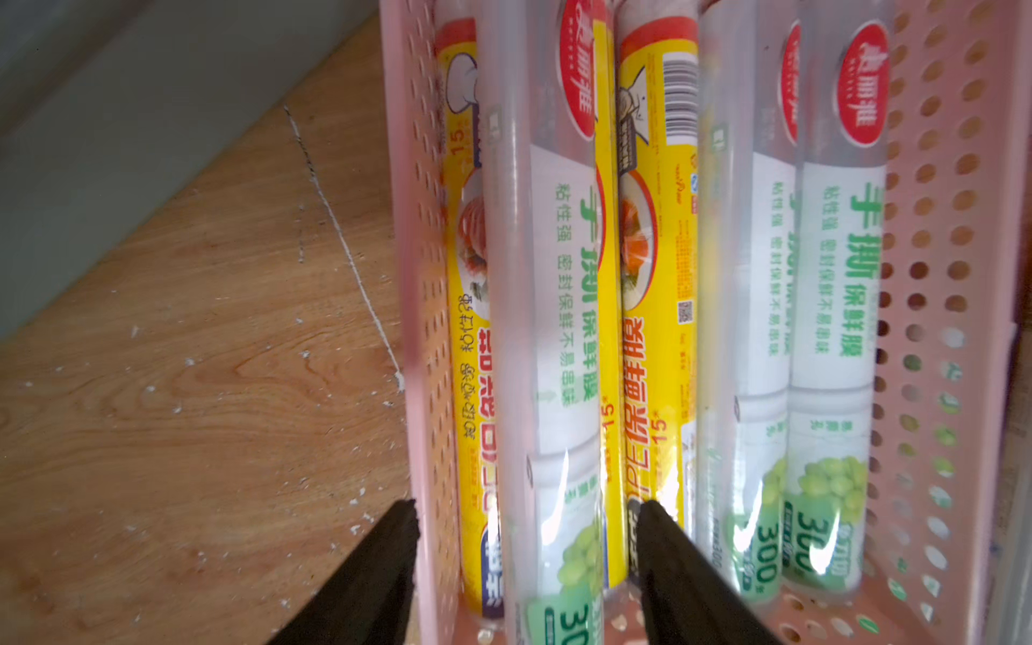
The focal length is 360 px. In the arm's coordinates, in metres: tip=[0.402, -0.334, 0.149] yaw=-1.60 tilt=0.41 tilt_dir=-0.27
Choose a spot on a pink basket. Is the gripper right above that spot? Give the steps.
Pink basket: pixel (930, 601)
Spot straight below the gripper: (509, 440)
Error right in the image ~ 0.212 m
Error up in the image ~ -0.094 m
Image right, in the arm's axes = (cos(yaw), sin(yaw)) = (cos(-1.60), sin(-1.60)) = (-0.029, -1.000)
Image up, in the arm's axes = (-sin(yaw), cos(yaw)) = (1.000, -0.029)
Move = error right * image right + error up * image up = 0.212 * (-0.029, -1.000) + (-0.094) * (1.000, -0.029) = (-0.100, -0.209) m
Goal = tip + move = (0.402, -0.334) + (-0.100, -0.209) = (0.302, -0.543) m
Length of the move = sqrt((-0.100)**2 + (-0.209)**2) = 0.232 m
Lined up (within 0.02 m)? 0.232 >= 0.02, so no
